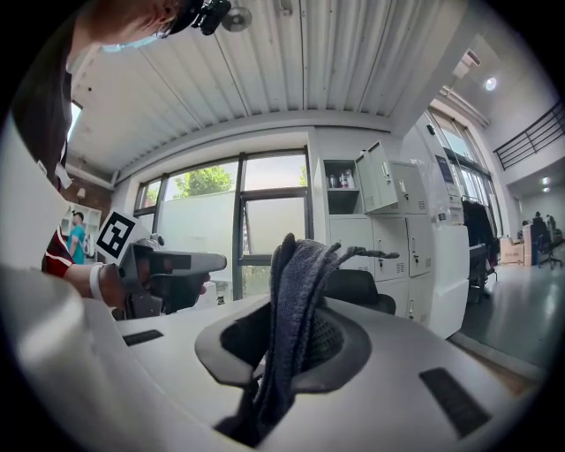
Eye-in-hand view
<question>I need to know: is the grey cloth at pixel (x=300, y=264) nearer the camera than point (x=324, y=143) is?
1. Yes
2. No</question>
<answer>1</answer>
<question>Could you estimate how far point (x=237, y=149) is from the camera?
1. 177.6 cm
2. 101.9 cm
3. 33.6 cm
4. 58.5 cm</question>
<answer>1</answer>
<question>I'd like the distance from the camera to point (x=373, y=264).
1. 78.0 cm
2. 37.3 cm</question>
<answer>1</answer>
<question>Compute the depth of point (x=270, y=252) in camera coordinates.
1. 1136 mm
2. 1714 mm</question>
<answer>2</answer>
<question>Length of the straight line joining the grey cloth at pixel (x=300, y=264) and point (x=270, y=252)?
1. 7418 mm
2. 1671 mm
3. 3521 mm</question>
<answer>2</answer>
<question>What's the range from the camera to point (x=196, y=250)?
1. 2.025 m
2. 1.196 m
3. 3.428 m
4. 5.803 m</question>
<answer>2</answer>
